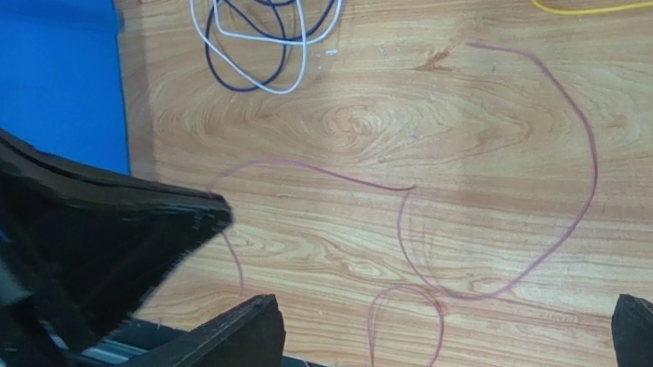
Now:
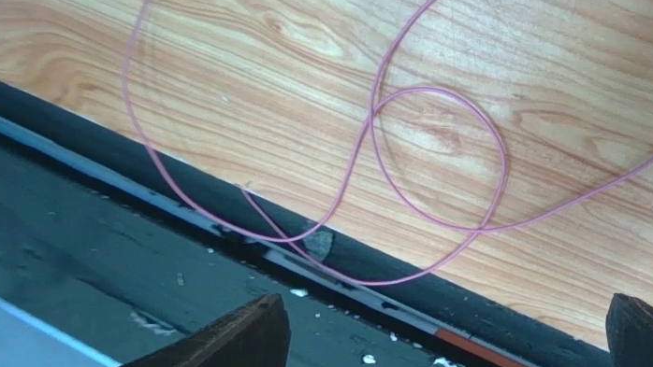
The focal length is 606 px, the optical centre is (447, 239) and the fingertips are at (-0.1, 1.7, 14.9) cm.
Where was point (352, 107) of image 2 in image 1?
[388, 301]
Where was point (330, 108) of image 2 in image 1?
[377, 304]
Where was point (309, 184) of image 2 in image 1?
[370, 354]
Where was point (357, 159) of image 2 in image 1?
[396, 331]
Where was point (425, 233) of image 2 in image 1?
out of view
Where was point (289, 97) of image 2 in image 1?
[355, 303]
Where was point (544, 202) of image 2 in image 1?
[496, 331]
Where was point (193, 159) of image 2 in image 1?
[304, 355]
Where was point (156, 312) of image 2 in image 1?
out of view
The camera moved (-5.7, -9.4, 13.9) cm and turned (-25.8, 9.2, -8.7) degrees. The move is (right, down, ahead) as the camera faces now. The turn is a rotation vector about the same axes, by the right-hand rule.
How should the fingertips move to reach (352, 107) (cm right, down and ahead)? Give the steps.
Same point in image 1: (388, 301)
Lens distortion: small
Without the rotation = (388, 301) rotated by (25.8, -9.2, 8.7) degrees = (292, -2)
Parallax in y = -2 - 107 = -109 px
Pixels from centre = -2 - 239 = -241 px
Depth = (focal length * move down - pixels from centre * move ahead) / parallax = (606 * (-9.4) - (-241) * 13.9) / (-109) = (-5696.4 - (-3349.9)) / (-109) = -2346.5 / (-109) = 21.5 cm
Right of the camera = (x - centre x) * depth / focal length = (352 - 447) * 21.5 / 606 = -3.4 cm
Down from the camera = (y - centre y) * depth / focal length = (107 - 239) * 21.5 / 606 = -4.7 cm
Offset = (right, down, depth) - fingertips = (-3.4, -4.7, 21.5) - (-0.1, 1.7, 14.9) = (-3.3, -6.4, 6.6) cm
Between the fingers? no
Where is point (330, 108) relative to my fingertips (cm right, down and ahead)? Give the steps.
Same point in image 1: (377, 304)
Lens distortion: small
Without the rotation = (377, 304) rotated by (25.8, -9.2, 8.7) degrees = (279, -1)
Parallax in y = -1 - 108 = -109 px
Pixels from centre = -1 - 239 = -240 px
Depth = (focal length * move down - pixels from centre * move ahead) / parallax = (606 * (-9.4) - (-240) * 13.9) / (-109) = (-5696.4 - (-3336)) / (-109) = -2360.4 / (-109) = 21.7 cm
Right of the camera = (x - centre x) * depth / focal length = (330 - 447) * 21.7 / 606 = -4.2 cm
Down from the camera = (y - centre y) * depth / focal length = (108 - 239) * 21.7 / 606 = -4.7 cm
Offset = (right, down, depth) - fingertips = (-4.2, -4.7, 21.7) - (-0.1, 1.7, 14.9) = (-4.1, -6.4, 6.8) cm
Between the fingers? no
